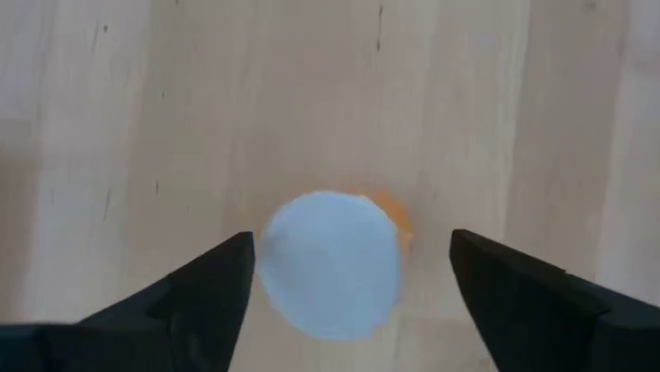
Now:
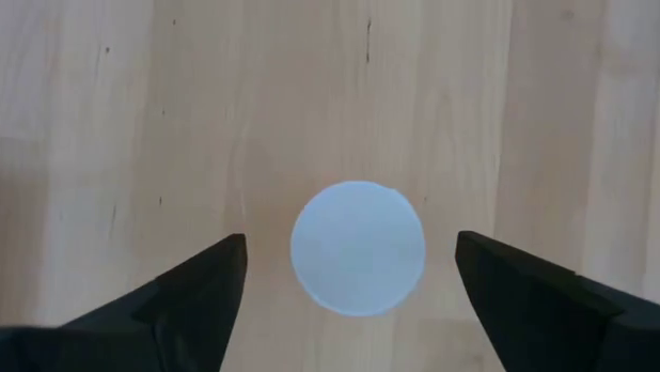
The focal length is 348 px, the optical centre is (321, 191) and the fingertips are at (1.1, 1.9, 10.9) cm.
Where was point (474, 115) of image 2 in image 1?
[488, 110]
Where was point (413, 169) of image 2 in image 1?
[422, 162]
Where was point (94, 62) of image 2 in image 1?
[91, 39]
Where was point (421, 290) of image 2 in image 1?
[425, 289]
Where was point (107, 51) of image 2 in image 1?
[105, 30]
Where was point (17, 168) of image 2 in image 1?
[7, 147]
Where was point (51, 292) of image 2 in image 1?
[39, 285]
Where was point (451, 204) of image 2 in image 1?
[459, 200]
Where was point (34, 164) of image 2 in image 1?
[25, 144]
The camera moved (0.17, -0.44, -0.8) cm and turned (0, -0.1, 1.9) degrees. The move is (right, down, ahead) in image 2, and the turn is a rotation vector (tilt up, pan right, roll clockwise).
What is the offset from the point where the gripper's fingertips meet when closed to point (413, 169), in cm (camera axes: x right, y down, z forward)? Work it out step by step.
Match in image 1: (422, 162)
Lens distortion: small
Without the rotation = (422, 162) rotated by (0, 0.1, -1.9) degrees = (422, 159)
Shift in y = 159 - 169 = -10 px
Pixels from centre = 159 - 191 = -32 px
Depth = (focal length · move down - pixels from centre · move ahead) / shift = (348 · (-0.44) - (-32) · (-0.8)) / (-10) = (-153.12 - 25.6) / (-10) = -178.72 / (-10) = 17.9 cm
Right of the camera = (x - centre x) · depth / focal length = (413 - 321) · 17.9 / 348 = 4.7 cm
Down from the camera = (y - centre y) · depth / focal length = (169 - 191) · 17.9 / 348 = -1.1 cm
Offset = (right, down, depth) - fingertips = (4.7, -1.1, 17.9) - (1.1, 1.9, 10.9) = (3.6, -3.0, 7.0) cm
Would closing now pinch that exact spot? no
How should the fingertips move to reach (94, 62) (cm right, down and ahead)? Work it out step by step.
Match in image 1: (91, 39)
Lens distortion: small
Without the rotation = (91, 39) rotated by (0, 0.1, -1.9) degrees = (87, 47)
Shift in y = 47 - 62 = -15 px
Pixels from centre = 47 - 191 = -144 px
Depth = (focal length · move down - pixels from centre · move ahead) / shift = (348 · (-0.44) - (-144) · (-0.8)) / (-15) = (-153.12 - 115.2) / (-15) = -268.32 / (-15) = 17.9 cm
Right of the camera ≈ -11.9 cm
Down from the camera ≈ -6.7 cm
Offset = (right, down, depth) - fingertips = (-11.9, -6.7, 17.9) - (1.1, 1.9, 10.9) = (-13.0, -8.6, 7.0) cm
Would closing now pinch that exact spot? no
